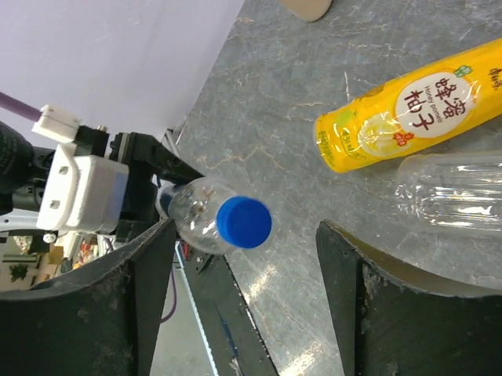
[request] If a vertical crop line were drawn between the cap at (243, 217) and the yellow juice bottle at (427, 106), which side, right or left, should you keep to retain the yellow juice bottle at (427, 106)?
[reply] Right
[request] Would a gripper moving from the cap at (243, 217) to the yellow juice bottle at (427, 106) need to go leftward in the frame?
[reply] No
